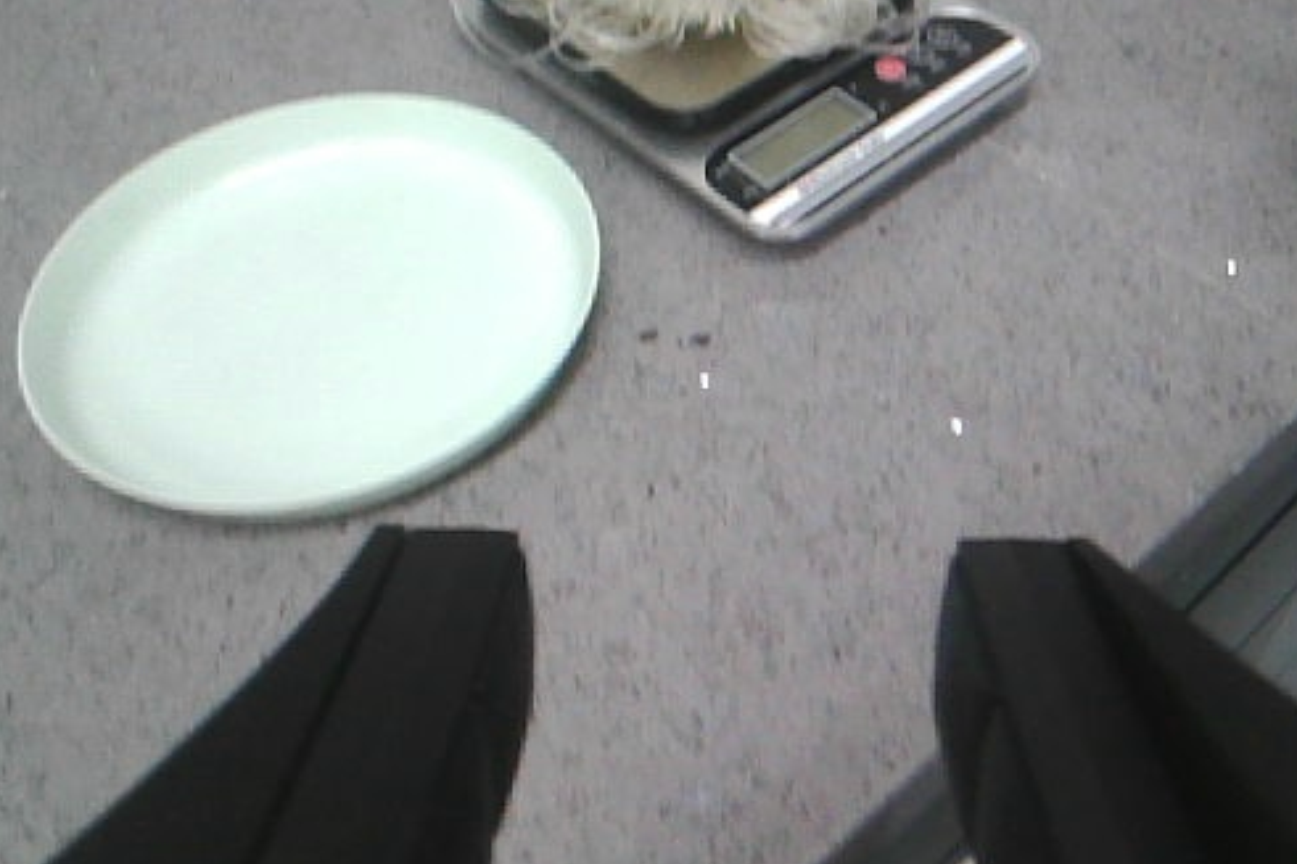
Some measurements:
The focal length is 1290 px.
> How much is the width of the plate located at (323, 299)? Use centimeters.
18.2 cm
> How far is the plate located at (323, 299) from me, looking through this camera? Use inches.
17.2 in
